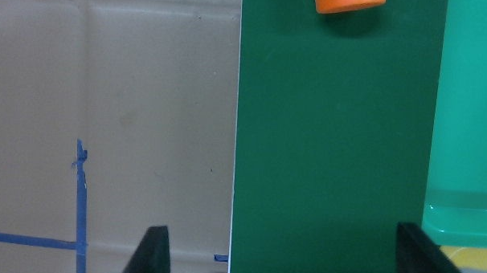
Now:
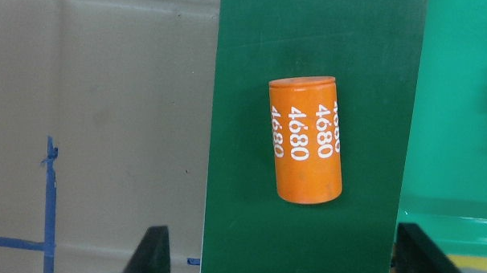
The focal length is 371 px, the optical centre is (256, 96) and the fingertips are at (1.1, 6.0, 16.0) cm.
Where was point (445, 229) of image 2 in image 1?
[471, 222]
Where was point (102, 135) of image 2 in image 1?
[129, 136]
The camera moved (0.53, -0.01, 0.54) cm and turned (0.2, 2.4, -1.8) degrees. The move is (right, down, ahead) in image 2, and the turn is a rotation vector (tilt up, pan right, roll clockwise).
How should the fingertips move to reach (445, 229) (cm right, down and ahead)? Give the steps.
Same point in image 1: (471, 222)
Lens distortion: small
Without the rotation = (471, 222) rotated by (-0.2, -2.4, 1.8) degrees = (447, 227)
Shift in x = 447 - 445 = 2 px, too small to triangulate
Estimated depth ≈ 33.9 cm
Right of the camera = (x - centre x) · depth / focal length = (445 - 256) · 33.9 / 371 = 17.3 cm
Down from the camera = (y - centre y) · depth / focal length = (229 - 96) · 33.9 / 371 = 12.2 cm
Offset = (right, down, depth) - fingertips = (17.3, 12.2, 33.9) - (1.1, 6.0, 16.0) = (16.2, 6.2, 17.9) cm
Would closing now pinch that exact spot? no
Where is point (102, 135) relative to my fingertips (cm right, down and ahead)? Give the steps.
Same point in image 1: (129, 136)
Lens distortion: small
Without the rotation = (129, 136) rotated by (-0.2, -2.4, 1.8) degrees = (110, 134)
Shift in x = 110 - 102 = 8 px, too small to triangulate
Estimated depth ≈ 35.3 cm
Right of the camera = (x - centre x) · depth / focal length = (102 - 256) · 35.3 / 371 = -14.7 cm
Down from the camera = (y - centre y) · depth / focal length = (135 - 96) · 35.3 / 371 = 3.7 cm
Offset = (right, down, depth) - fingertips = (-14.7, 3.7, 35.3) - (1.1, 6.0, 16.0) = (-15.8, -2.3, 19.3) cm
Would closing now pinch that exact spot? no
